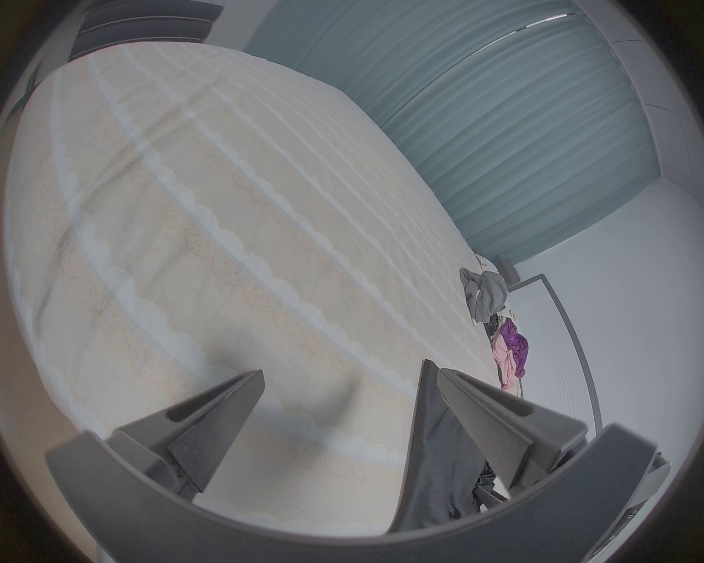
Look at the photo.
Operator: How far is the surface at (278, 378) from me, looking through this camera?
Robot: 114 millimeters.
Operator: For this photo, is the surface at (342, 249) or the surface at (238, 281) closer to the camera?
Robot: The surface at (238, 281).
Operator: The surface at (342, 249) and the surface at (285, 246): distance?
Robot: 72 millimeters.
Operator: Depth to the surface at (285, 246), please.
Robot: 163 millimeters.
